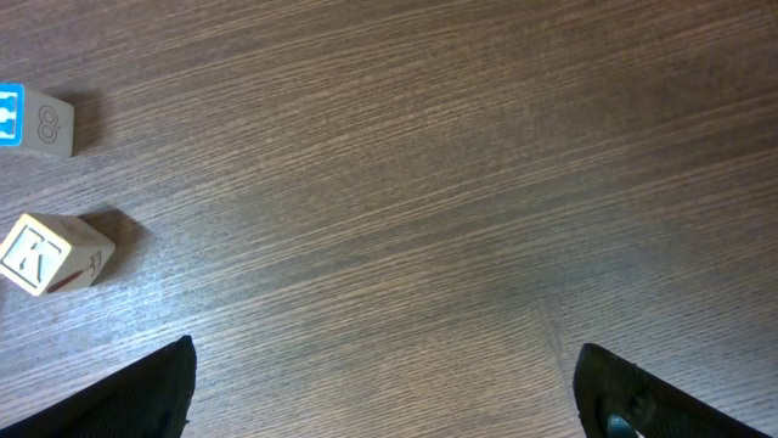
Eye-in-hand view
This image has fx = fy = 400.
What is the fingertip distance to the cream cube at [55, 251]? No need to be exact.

0.18m away.

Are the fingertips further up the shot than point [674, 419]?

Yes.

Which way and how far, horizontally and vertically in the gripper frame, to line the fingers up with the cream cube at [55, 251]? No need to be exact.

It's 0.16m to the left and 0.02m down in the gripper's frame.

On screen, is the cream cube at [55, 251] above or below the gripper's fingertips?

The cream cube at [55, 251] appears above the gripper's fingertips in the shot.

